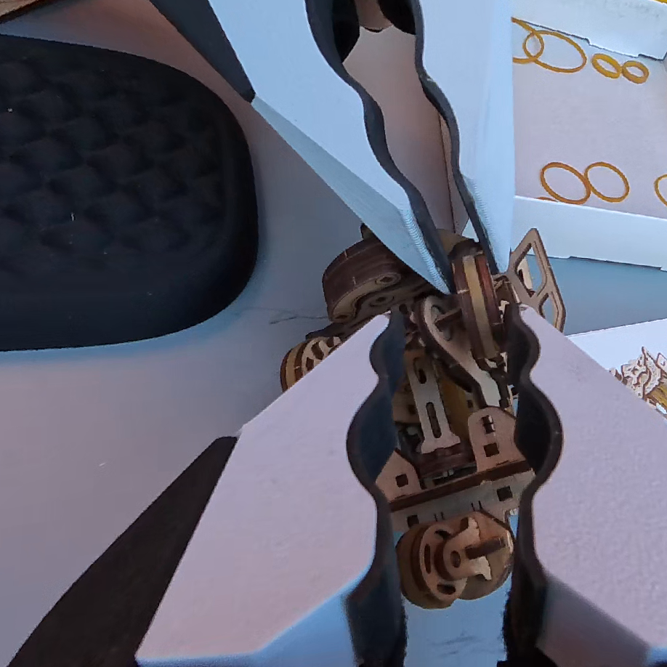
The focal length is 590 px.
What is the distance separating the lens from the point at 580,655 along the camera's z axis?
0.063 meters

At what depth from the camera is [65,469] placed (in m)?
0.194

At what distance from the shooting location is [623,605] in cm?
6.0

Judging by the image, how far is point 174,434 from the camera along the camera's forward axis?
20.3cm
